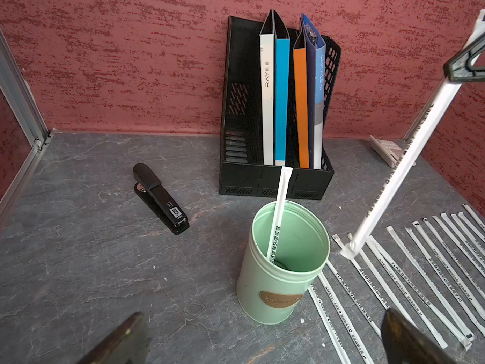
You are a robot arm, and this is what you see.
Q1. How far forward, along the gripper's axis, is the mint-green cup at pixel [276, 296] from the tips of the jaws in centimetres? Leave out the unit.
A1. 15.2

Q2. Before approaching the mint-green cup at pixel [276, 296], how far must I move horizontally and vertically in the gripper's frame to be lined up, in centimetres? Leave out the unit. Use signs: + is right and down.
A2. 1.6, 16.8

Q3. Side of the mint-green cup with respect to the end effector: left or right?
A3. right

